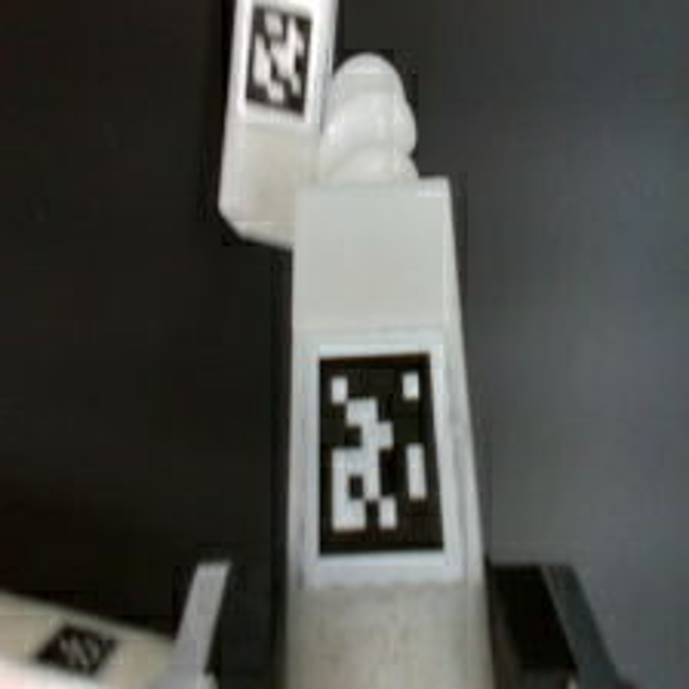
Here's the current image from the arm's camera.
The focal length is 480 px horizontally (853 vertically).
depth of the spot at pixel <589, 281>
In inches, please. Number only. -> 7.3
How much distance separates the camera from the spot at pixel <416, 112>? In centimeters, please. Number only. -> 18.5
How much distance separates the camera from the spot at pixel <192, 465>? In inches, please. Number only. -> 7.3
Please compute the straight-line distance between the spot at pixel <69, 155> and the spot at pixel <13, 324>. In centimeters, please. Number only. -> 4.1
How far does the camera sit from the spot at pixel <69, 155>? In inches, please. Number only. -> 7.2
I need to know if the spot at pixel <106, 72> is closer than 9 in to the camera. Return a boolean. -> true
